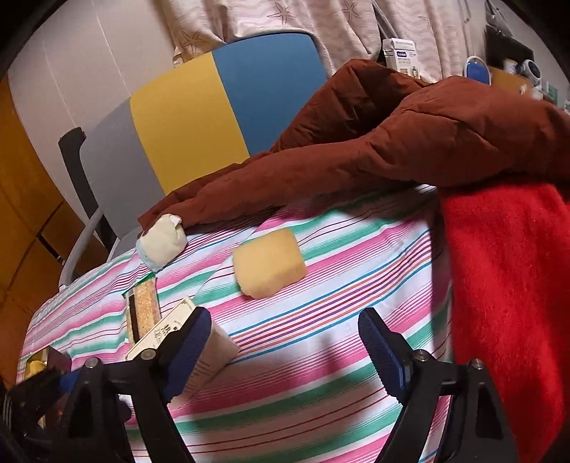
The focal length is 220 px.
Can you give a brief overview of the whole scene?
A multicoloured striped cloth covers a flat surface, with several small items such as a tan block-shaped object and a pale box resting on it. Behind it are a puffy brown textile and a backrest with grey, yellow and blue panels, and a red fabric is on the right. Black gripper fingers reach in from the bottom of the view.
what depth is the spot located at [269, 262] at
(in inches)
About 7.9 in
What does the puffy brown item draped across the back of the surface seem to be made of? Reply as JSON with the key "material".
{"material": "fabric"}
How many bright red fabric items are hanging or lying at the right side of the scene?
One
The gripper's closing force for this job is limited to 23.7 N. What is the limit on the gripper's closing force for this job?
The closing force is limited to 23.7 N.
